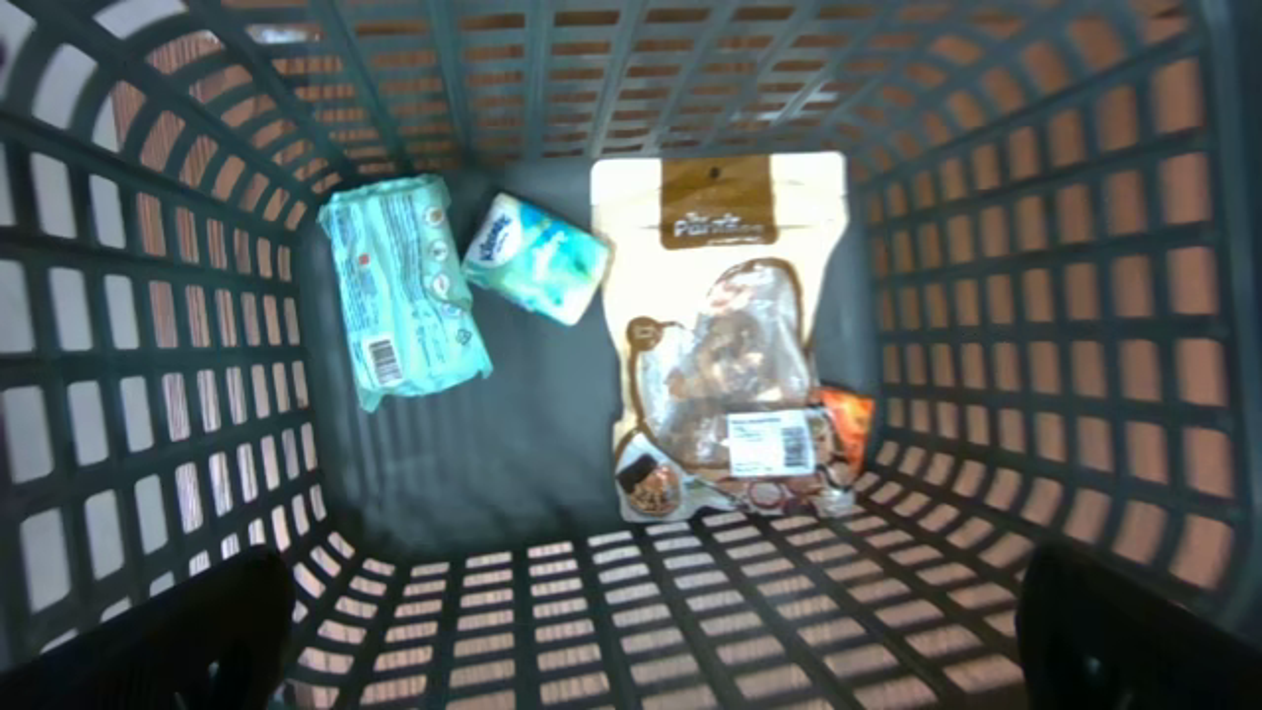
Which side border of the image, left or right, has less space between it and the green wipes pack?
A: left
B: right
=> A: left
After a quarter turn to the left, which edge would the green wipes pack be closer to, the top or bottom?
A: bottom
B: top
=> A: bottom
